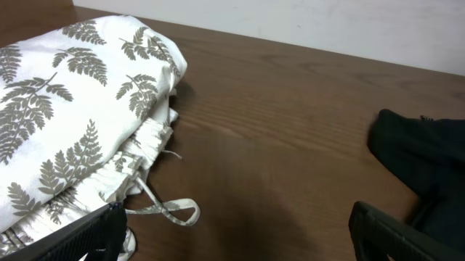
**If the image is split into two equal columns numbered 0 and 1 from the right, which holds the garment at <417, 146>, column 0 or column 1?**
column 0

**After turning this image 90 degrees to the left, is the cloth at <88, 75> in the bottom or top half?**
bottom

